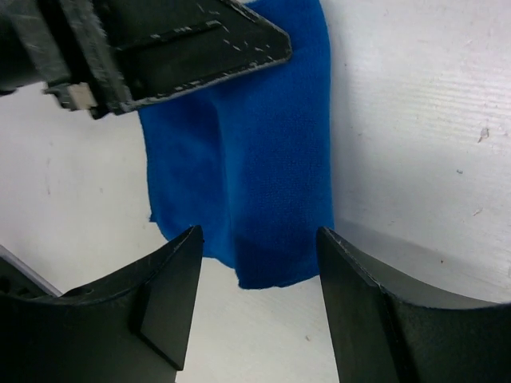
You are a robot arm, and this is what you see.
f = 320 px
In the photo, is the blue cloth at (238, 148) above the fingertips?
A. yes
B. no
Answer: A
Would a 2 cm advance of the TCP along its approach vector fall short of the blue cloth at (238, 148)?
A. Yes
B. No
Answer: A
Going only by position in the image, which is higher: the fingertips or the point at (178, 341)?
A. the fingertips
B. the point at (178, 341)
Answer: A
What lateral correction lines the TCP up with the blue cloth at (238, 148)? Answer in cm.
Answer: Left 1.1 cm.
